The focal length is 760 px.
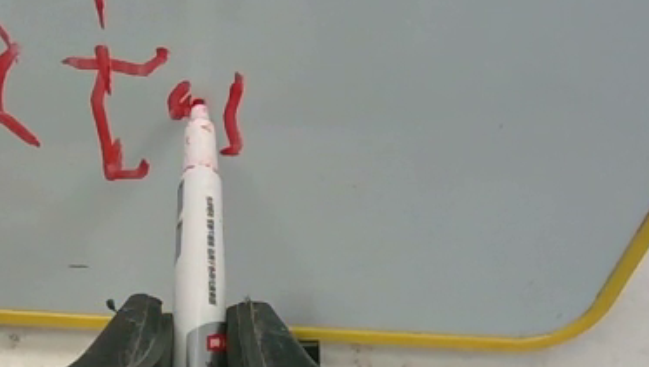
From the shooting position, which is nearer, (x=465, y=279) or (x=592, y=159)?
(x=592, y=159)

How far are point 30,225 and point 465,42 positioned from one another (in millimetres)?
133

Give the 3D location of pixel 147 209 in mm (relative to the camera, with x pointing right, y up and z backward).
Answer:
(-53, -8, -218)

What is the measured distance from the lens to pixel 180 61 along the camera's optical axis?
19.0cm

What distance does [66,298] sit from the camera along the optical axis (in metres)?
0.24

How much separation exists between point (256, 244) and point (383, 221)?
1.53 inches

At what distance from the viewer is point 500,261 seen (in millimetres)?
246

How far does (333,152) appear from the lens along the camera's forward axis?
0.698ft

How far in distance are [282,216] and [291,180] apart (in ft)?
0.05

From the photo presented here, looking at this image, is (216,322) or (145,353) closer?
(145,353)

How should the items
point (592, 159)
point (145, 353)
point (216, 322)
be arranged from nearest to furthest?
point (145, 353) → point (216, 322) → point (592, 159)

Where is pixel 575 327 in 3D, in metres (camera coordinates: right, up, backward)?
(0.084, -0.050, -0.270)

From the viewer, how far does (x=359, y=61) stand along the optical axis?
19.6 centimetres

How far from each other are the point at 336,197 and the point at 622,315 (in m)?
0.15

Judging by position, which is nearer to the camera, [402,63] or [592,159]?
[402,63]

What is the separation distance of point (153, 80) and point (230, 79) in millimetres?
20

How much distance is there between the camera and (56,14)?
0.584 feet

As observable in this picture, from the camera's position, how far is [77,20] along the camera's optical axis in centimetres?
18.0

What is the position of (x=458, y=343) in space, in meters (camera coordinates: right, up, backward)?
(0.046, -0.056, -0.270)

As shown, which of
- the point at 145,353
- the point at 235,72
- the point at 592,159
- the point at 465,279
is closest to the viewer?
the point at 145,353

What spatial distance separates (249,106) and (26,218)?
0.250 feet

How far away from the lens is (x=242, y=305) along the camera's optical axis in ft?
0.43

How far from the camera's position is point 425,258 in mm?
242
